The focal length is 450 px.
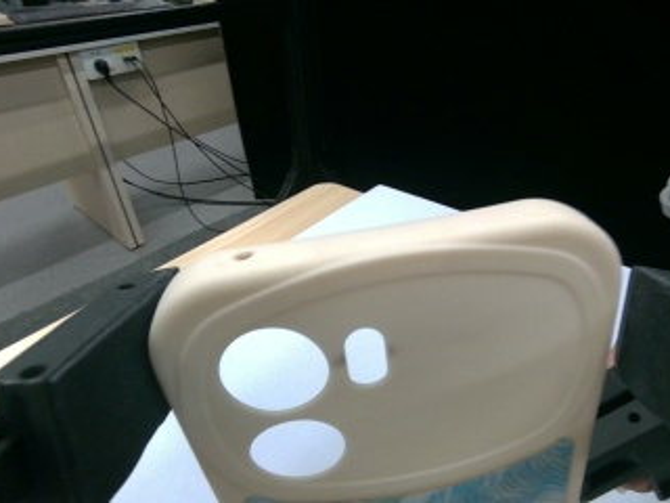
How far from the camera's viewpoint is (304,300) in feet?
0.242

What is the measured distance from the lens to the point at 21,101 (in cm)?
130.3

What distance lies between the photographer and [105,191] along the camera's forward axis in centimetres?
156.8

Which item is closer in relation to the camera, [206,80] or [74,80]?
[74,80]

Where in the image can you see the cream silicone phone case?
(384,346)

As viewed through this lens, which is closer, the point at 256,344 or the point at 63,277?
the point at 256,344

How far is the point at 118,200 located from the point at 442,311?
170.7cm

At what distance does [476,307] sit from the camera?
76mm

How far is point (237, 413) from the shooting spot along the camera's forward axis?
0.272 feet

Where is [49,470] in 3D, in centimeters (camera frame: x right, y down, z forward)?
(-3.8, 2.9, 6.3)

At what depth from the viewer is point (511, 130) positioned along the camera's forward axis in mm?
985

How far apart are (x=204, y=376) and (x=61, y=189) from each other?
2.412m

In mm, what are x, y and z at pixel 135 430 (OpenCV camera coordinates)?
(-33, 30, 77)

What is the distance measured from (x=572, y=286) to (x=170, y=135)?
5.657 ft

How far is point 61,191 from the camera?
6.967 ft

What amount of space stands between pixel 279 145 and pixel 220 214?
0.506 m

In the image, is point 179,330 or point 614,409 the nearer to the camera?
point 179,330

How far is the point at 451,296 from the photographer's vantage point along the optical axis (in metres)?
0.075
